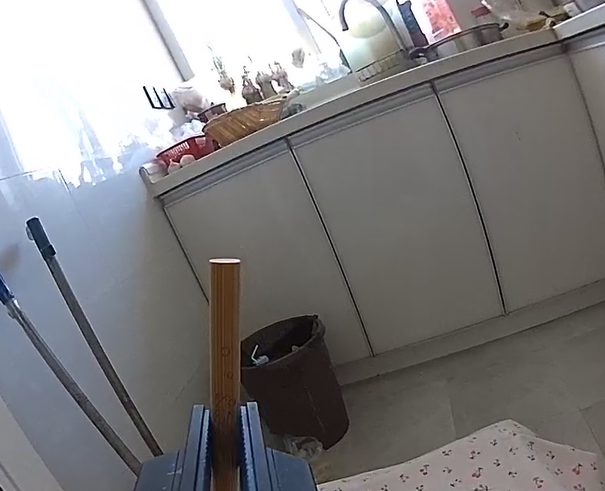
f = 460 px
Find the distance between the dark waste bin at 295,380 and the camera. It's about 102.7 centimeters away.
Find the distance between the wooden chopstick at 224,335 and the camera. It's about 10.9 centimeters away.
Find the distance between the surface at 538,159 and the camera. It's about 108.0 centimeters away.
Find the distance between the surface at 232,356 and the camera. It's about 11.0 centimeters away.
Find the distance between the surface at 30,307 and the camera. It's about 67.8 centimeters away.
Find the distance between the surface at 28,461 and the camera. It's about 44.3 centimeters away.
